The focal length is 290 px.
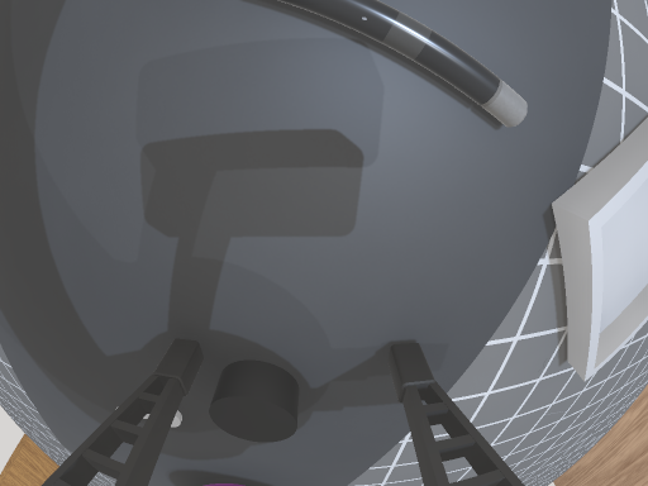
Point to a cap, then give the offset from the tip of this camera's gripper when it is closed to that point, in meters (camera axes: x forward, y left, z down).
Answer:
[256,401], offset (-0.011, 0.011, 0.012)

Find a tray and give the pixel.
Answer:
(619, 255)

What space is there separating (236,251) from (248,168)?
0.02 metres

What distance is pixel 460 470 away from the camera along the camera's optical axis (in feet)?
0.49

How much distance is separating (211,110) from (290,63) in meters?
0.02

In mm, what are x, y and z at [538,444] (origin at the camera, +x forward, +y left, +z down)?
(152, -184, 173)

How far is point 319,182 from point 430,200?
0.097ft

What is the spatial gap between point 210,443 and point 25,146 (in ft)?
0.54

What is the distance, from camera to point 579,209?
61 millimetres

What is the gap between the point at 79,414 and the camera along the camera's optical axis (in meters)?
0.12

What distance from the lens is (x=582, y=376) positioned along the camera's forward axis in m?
0.09

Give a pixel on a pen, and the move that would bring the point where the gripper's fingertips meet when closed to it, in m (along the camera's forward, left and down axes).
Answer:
[424, 52], offset (-0.039, -0.032, -0.078)

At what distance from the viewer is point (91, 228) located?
0.07 metres

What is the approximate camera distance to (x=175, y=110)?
0.06 meters

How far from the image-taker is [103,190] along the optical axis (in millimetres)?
68

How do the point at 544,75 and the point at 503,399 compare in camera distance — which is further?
the point at 503,399

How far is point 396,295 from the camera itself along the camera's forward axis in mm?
82

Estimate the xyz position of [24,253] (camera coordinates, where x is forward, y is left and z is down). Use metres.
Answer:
(0.075, 0.130, 0.005)
